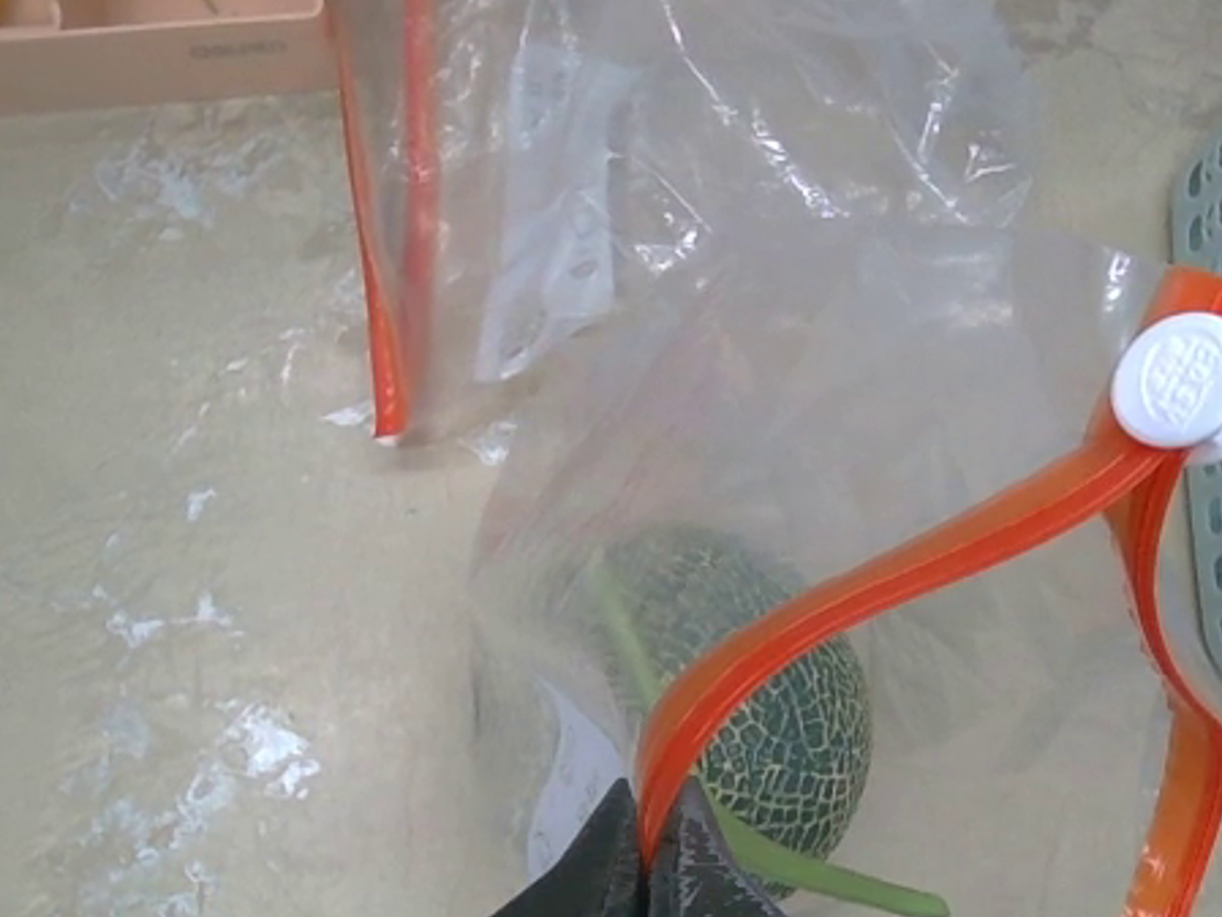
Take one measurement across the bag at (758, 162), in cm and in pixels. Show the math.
True span ≈ 26.3 cm
Opposite edges: (358, 201), (1021, 138)
Span in pixels = sqrt((1021 - 358)^2 + (201 - 138)^2) = 666 px
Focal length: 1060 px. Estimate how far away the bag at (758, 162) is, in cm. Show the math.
Distance = focal length * true span / span in pixels = 1060 * 26.3 / 666 = 41.9 cm
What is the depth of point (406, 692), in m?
0.378
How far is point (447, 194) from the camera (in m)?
0.393
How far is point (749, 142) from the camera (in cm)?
41.2
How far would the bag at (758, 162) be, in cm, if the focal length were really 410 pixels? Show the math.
Distance = focal length * true span / span in pixels = 410 * 26.3 / 666 = 16.2 cm
